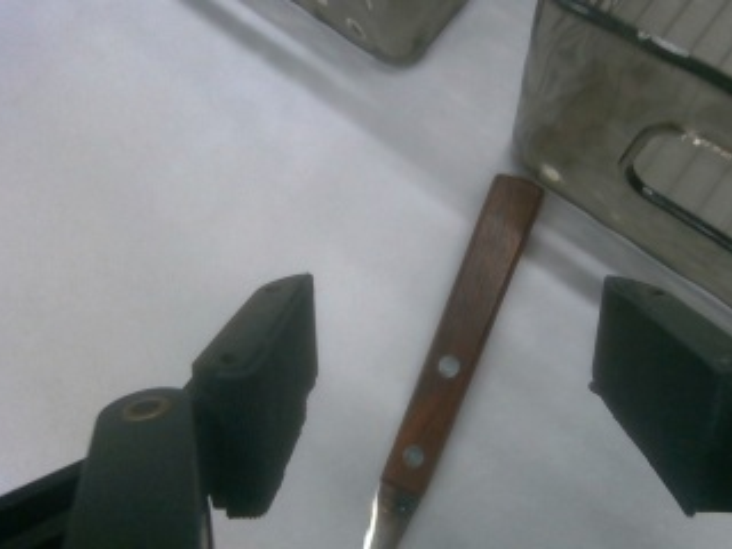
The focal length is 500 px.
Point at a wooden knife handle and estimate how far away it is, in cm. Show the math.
Location: (513, 197)
Endpoints: (399, 487), (522, 179)
Apparent size = √((522 − 399)² + (487 − 179)²) = 332 px
Actual size ≈ 9.7 cm
Depth = focal length × actual size ÷ apparent size = 500 × 9.7 ÷ 332 = 14.6 cm
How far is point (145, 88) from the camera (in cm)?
18.1
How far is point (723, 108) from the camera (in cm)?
8.4
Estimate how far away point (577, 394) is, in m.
0.148
